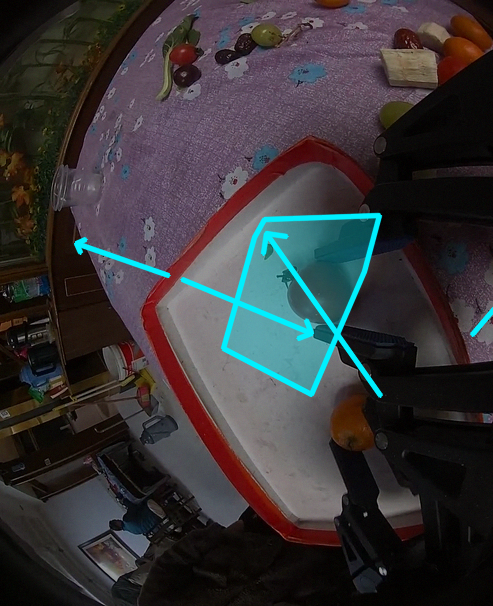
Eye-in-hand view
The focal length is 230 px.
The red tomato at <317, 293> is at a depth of 10.5 cm.
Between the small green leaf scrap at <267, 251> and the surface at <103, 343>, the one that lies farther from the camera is the surface at <103, 343>.
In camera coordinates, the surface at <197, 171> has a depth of 17.5 cm.
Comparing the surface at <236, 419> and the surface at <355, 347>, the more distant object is the surface at <236, 419>.
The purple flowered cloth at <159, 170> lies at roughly 20.1 cm from the camera.
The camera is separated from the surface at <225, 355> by 18.2 cm.
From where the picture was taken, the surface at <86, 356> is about 154.2 cm away.
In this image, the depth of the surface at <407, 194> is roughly 5.5 cm.
